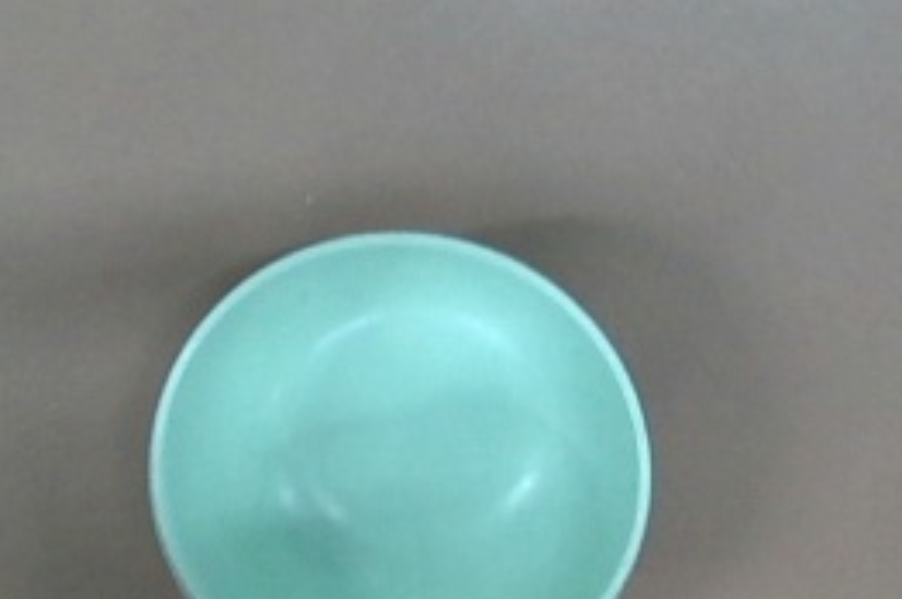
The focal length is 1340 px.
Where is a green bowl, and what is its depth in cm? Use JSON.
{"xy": [397, 445], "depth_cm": 39.5}
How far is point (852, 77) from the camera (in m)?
0.385
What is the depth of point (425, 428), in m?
0.395
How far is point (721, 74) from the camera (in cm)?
38.5
